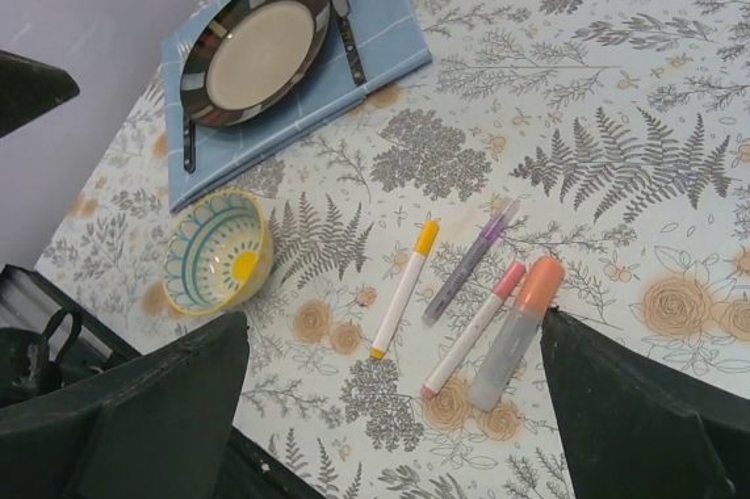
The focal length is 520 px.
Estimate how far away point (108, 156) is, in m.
0.71
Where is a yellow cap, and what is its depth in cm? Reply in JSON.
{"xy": [430, 231], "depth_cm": 44.1}
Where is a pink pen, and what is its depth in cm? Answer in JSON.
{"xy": [511, 277], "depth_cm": 38.8}
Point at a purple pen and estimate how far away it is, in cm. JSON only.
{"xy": [499, 219], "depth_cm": 40.9}
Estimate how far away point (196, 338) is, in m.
0.12
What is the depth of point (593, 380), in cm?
11.0
